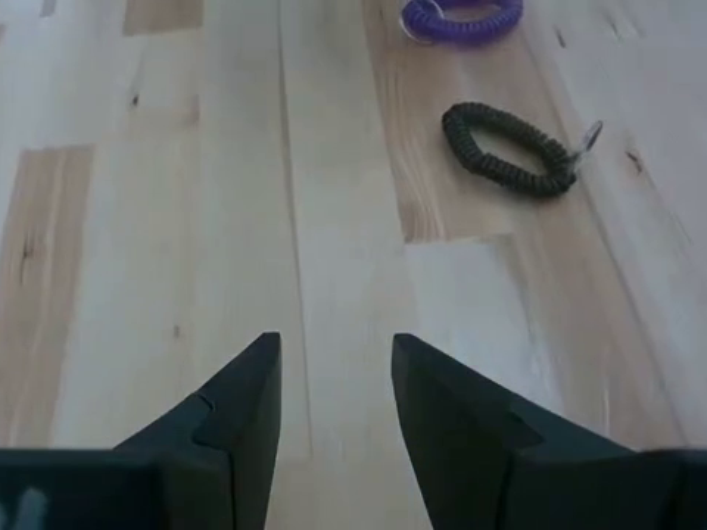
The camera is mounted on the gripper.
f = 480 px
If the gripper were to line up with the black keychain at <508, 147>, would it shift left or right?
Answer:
right
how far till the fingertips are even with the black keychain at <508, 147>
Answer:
around 12 centimeters
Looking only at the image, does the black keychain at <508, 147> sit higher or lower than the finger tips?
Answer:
higher
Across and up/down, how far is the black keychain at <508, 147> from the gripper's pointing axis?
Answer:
8 centimeters right, then 3 centimeters up
